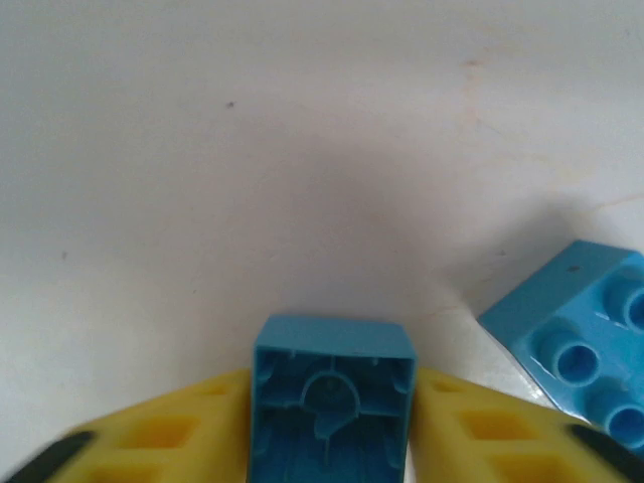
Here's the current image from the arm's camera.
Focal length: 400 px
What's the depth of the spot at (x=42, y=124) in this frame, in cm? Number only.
9.6
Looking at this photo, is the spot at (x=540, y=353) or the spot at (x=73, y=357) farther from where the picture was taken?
spot at (x=73, y=357)
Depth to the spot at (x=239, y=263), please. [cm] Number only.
9.8
